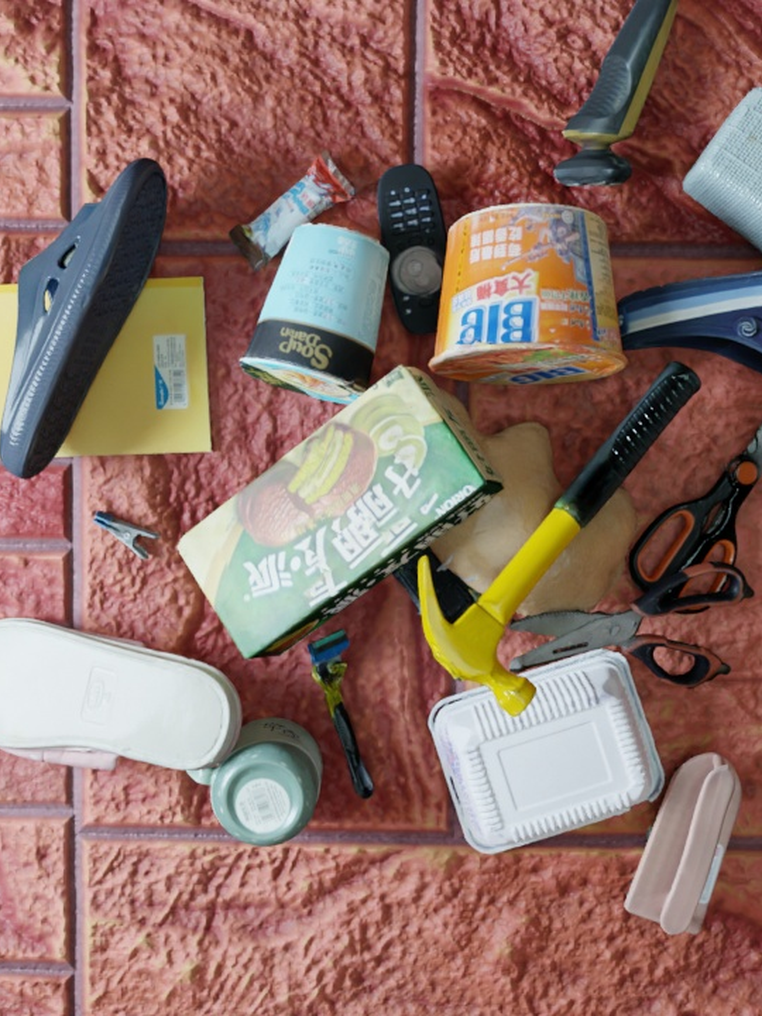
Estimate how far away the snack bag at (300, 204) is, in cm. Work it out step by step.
Edges: (240, 252), (341, 172)
Real size ≈ 10.4 cm
Size in pixels = √((341 − 240)² + (252 − 172)²) = 129 px
Focal length ≈ 1290 px
Distance = focal length × real size / size in pixels = 1290 × 10.4 / 129 = 104.0 cm
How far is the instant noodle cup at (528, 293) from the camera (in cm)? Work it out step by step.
Edges: (429, 359), (626, 359)
Real size ≈ 15.0 cm
Size in pixels = 626 − 429 = 197 px
Distance = focal length × real size / size in pixels = 1290 × 15.0 / 197 = 98.2 cm
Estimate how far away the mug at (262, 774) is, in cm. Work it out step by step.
Edges: (217, 819), (314, 739)
Real size ≈ 10.0 cm
Size in pixels = √((314 − 217)² + (819 − 739)²) = 126 px
Distance = focal length × real size / size in pixels = 1290 × 10.0 / 126 = 102.4 cm
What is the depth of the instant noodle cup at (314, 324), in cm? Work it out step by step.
Edges: (359, 232), (296, 392)
Real size ≈ 13.4 cm
Size in pixels = √((359 − 296)² + (392 − 232)²) = 172 px
Distance = focal length × real size / size in pixels = 1290 × 13.4 / 172 = 100.5 cm
